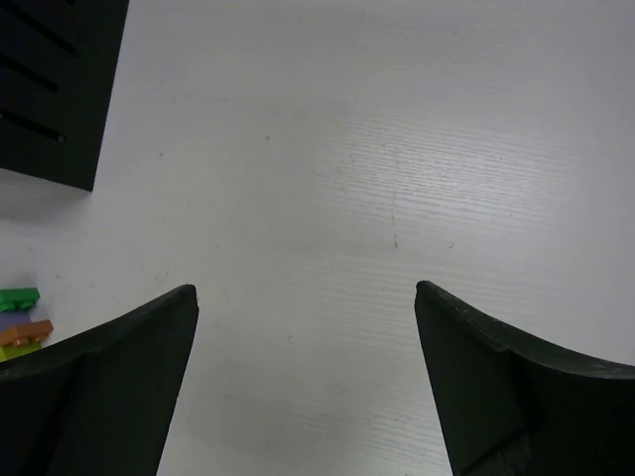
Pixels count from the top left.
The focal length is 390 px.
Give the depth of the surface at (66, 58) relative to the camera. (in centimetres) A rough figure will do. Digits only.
27
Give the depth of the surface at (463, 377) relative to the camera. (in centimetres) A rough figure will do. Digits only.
10
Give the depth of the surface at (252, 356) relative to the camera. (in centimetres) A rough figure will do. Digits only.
29
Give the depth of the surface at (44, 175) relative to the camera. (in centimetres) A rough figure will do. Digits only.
27
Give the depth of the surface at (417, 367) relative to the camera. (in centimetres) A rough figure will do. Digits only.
27
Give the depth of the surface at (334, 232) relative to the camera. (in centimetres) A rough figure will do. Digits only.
28
